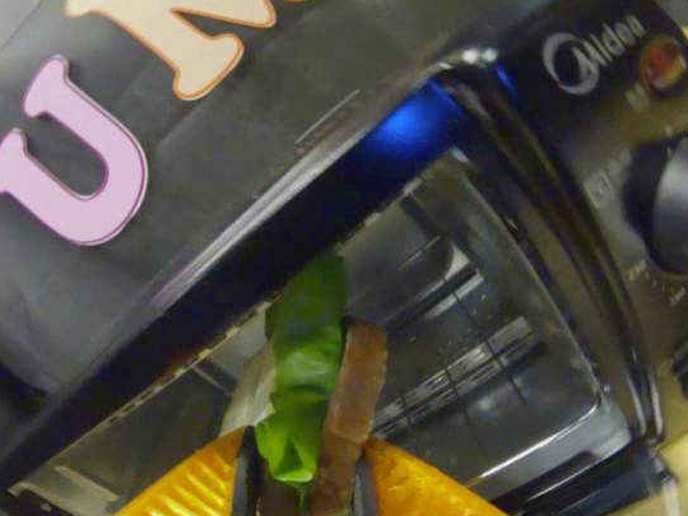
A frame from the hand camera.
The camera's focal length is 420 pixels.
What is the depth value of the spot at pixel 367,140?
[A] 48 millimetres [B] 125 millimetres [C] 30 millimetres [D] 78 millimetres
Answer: D
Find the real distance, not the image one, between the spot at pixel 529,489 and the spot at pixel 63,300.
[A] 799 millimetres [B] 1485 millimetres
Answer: A
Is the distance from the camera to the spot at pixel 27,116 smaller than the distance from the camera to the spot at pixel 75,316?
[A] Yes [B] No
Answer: A
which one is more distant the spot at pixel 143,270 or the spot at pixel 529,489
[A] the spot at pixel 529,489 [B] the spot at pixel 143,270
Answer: B
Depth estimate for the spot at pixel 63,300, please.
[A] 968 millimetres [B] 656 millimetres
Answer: B
